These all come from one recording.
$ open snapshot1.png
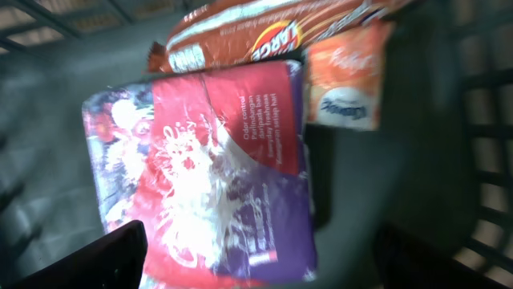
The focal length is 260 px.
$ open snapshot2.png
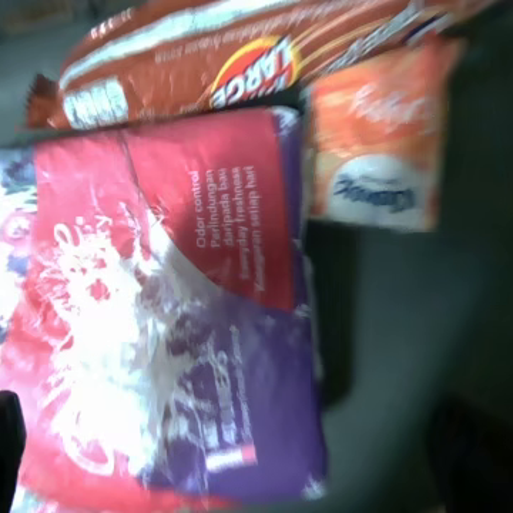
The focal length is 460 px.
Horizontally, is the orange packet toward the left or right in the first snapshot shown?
Right
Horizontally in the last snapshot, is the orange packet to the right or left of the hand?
Right
